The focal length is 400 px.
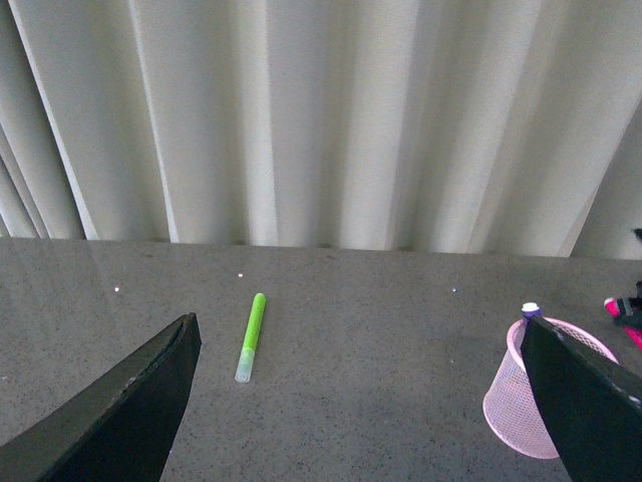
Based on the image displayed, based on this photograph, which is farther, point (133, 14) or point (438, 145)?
point (438, 145)

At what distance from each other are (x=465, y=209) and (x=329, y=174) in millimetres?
218

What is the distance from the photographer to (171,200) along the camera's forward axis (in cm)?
60.5

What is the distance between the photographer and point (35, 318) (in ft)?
1.616

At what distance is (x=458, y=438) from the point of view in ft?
1.251

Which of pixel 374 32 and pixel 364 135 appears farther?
pixel 364 135

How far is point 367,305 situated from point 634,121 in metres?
0.460

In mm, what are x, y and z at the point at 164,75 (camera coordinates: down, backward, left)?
(-218, -507, 199)

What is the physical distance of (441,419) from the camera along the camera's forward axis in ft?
1.307

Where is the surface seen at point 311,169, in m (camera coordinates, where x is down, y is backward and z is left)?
(-0.115, -0.596, 0.013)

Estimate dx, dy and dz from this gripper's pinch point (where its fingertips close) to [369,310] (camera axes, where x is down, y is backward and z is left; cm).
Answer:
(6.3, -42.9, -5.6)

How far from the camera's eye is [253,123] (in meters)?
0.556

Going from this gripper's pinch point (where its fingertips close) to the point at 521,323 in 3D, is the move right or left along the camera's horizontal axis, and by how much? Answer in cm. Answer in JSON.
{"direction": "right", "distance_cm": 18.3}

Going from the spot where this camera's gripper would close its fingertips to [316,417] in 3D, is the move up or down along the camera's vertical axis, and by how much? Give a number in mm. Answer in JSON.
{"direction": "down", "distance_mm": 146}

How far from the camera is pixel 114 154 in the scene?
0.592 metres

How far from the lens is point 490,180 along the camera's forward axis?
23.19 inches

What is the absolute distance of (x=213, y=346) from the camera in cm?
46.5

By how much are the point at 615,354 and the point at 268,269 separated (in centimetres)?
46.4

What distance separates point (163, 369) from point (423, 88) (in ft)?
1.760

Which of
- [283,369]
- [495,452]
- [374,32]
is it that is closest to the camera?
[495,452]

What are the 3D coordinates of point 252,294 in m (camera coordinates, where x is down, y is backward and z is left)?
(0.065, -0.548, 0.093)

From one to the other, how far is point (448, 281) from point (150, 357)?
1.848ft

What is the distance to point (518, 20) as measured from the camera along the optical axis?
471mm

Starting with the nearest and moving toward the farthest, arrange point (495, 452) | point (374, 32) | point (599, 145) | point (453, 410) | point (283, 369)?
point (495, 452) < point (453, 410) < point (283, 369) < point (374, 32) < point (599, 145)

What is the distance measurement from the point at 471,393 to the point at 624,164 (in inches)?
17.62

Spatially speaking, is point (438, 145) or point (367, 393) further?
point (438, 145)

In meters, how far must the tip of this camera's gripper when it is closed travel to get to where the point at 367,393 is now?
0.348
